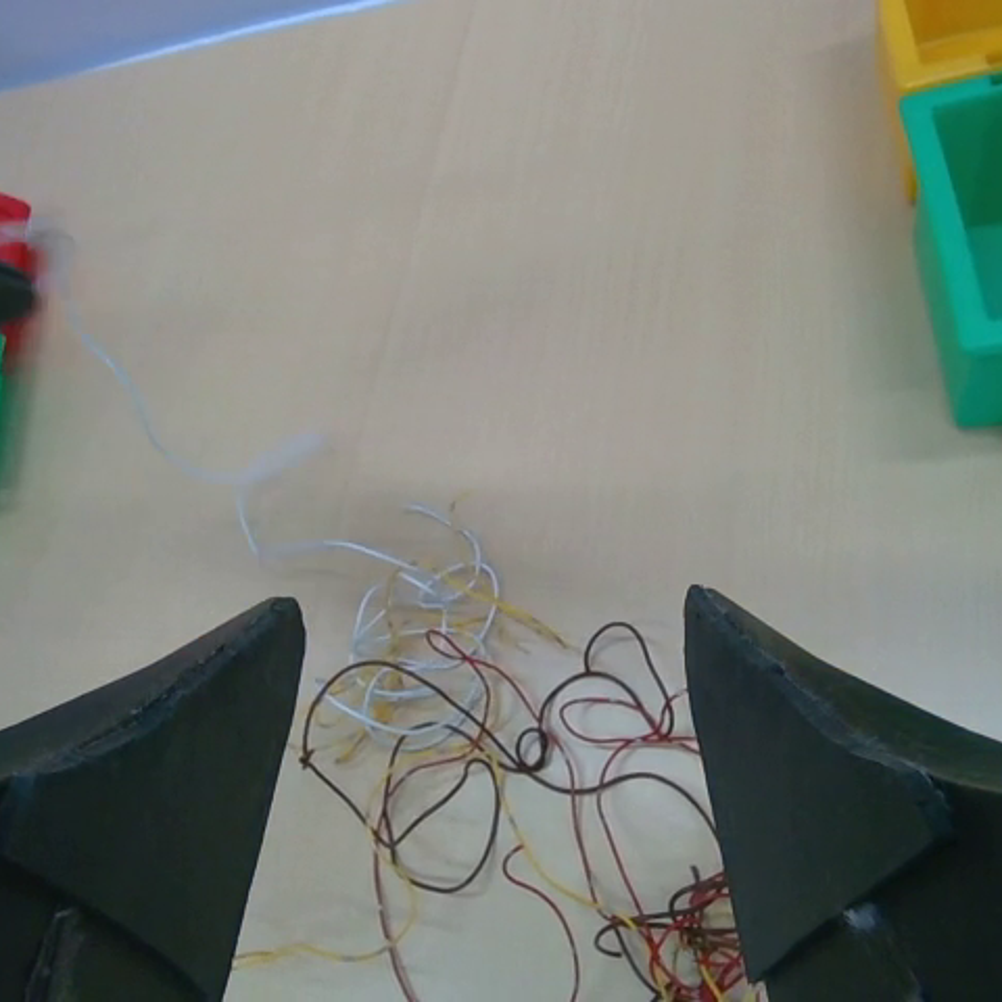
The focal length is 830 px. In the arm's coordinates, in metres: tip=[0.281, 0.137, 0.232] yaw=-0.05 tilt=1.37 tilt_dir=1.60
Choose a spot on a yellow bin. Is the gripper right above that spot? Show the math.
Yellow bin: at (936, 42)
Spot straight below the gripper: (693, 788)
Offset right in the image: about 0.163 m
Offset up in the image: about 0.345 m
Image right, in the arm's axes = (cos(yaw), sin(yaw)) = (cos(-0.05), sin(-0.05)) = (0.999, -0.050)
Image up, in the arm's axes = (-sin(yaw), cos(yaw)) = (0.050, 0.999)
Move = offset right * image right + offset up * image up = 0.163 * (0.999, -0.050) + 0.345 * (0.050, 0.999) = (0.180, 0.337) m
Goal = tip + move = (0.281, 0.137) + (0.180, 0.337) = (0.461, 0.474) m
Length of the move = sqrt(0.180^2 + 0.337^2) = 0.382 m
Lined up (within 0.02 m)? 0.382 >= 0.02, so no
